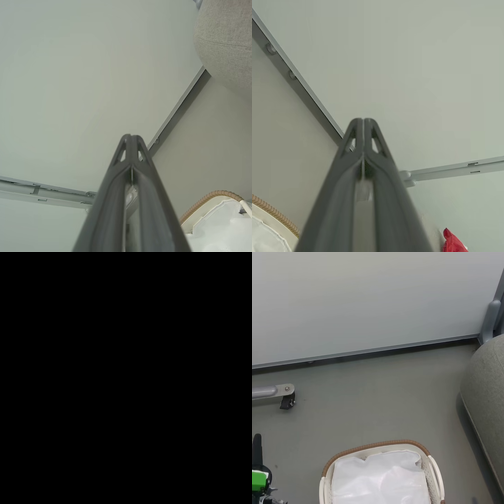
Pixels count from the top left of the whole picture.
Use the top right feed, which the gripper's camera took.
**What's the depth of point column 429, row 133 in this frame?
A: 0.77 meters
B: 0.48 meters**
A

**Tell me if point column 428, row 6 is nearer to the camera than 0.2 meters.
A: Yes
B: No**
B

**How far into the scene is point column 426, row 178, counting from the camera?
A: 2.02 meters
B: 0.95 meters
C: 0.45 meters
D: 0.21 meters**
B

**Distance of point column 295, row 114 from camera < 0.9 meters?
A: Yes
B: No**
A

**Between point column 426, row 178 and point column 295, row 114, how far is it?
A: 0.60 meters
B: 0.30 meters**
A

